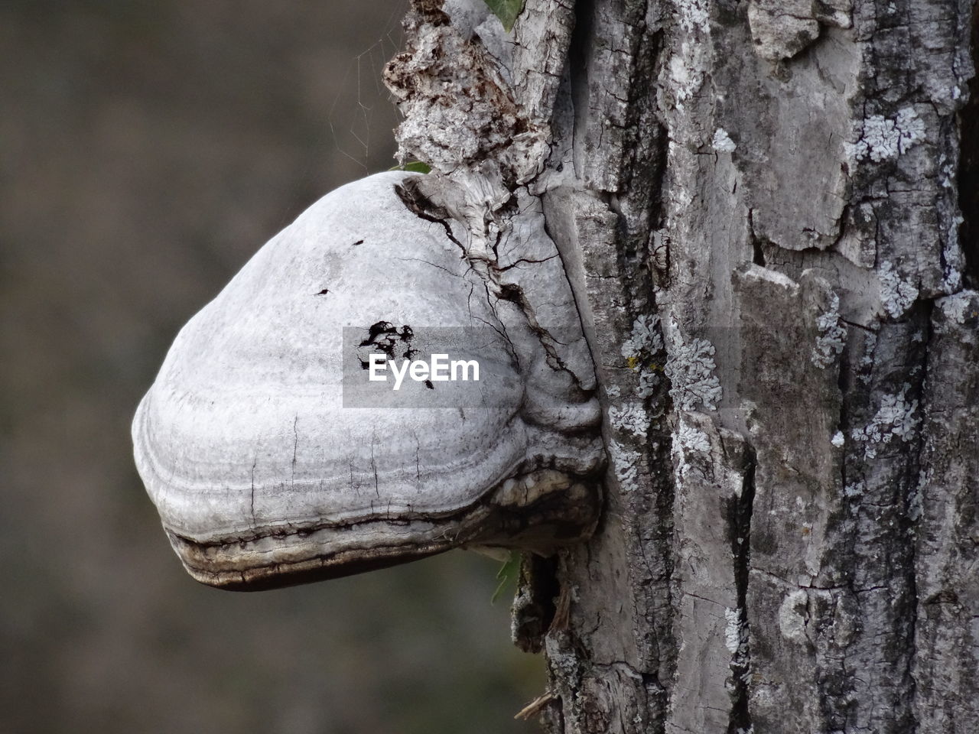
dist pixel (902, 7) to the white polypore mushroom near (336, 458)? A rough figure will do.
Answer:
23 cm
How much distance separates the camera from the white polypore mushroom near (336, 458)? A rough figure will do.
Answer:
47 cm
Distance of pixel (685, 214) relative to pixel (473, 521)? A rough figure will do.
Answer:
13 cm
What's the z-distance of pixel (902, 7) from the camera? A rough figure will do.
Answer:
42 cm
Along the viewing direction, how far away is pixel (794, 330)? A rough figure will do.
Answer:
46 cm
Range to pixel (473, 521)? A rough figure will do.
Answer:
49 cm
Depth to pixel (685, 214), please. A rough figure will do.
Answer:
47 cm
